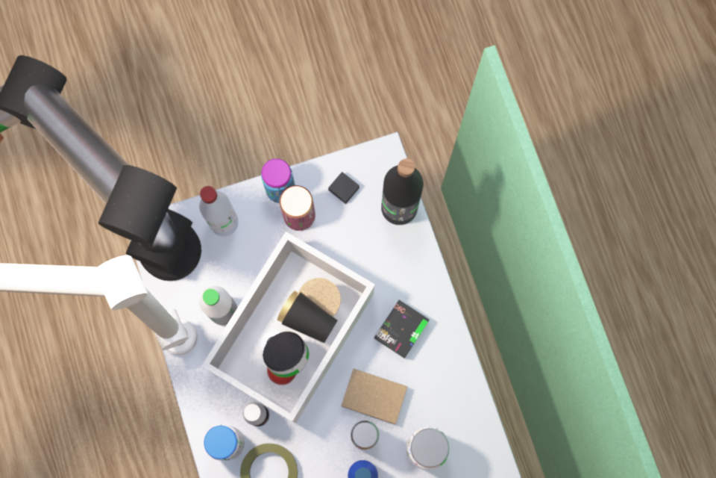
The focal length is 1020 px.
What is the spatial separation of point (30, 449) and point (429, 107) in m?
1.416

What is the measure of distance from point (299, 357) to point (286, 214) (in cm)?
27.7

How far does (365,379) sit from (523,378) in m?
0.647

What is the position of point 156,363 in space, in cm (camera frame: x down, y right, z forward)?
(33.1, -53.5, 272.2)

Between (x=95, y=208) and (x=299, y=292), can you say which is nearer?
(x=299, y=292)

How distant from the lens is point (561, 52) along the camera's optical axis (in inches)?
114.52

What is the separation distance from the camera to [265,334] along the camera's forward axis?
2.030 meters

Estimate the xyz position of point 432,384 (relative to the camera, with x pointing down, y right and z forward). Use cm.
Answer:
(28.8, 14.8, 203.2)

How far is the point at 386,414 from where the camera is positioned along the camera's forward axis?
1995 mm

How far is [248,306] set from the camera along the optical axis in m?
1.976

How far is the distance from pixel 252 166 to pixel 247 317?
89.0 cm

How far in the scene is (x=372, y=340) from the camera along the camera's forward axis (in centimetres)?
205.0

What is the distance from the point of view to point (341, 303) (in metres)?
2.063

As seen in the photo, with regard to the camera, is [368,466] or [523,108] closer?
[368,466]

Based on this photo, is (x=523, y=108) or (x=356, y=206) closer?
(x=356, y=206)

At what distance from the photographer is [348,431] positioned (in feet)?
6.603

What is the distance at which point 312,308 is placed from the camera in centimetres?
193.0
